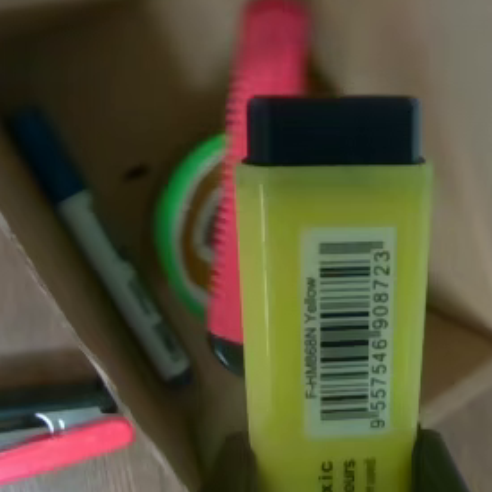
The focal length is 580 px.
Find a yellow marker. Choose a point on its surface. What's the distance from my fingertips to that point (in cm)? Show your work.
Where the fingertips would meet: pixel (333, 459), depth ≈ 9.5 cm
Yellow marker: pixel (333, 174), depth ≈ 7.2 cm
Forward = object depth - fingertip depth = 7.2 - 9.5 = -2.3 cm
Right of the fingertips ≈ 0.0 cm
Down from the fingertips ≈ -4.4 cm
Total distance = √(forward² + right² + down²) = √((-2.3)² + 0.0² + (-4.4)²) = 5.0 cm
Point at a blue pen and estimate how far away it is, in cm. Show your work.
Position in the image: (31, 131)
Edge pixels: (19, 112), (181, 384)
Span in the image = √((181 - 19)² + (384 - 112)²) = 317 px
Actual span ≈ 13.7 cm
Distance from the camera = focal length · actual span / span in the image = 580 · 13.7 / 317 = 25.1 cm
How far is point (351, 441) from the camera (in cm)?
8.2
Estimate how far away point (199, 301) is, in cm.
26.8
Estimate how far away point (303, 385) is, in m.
0.08
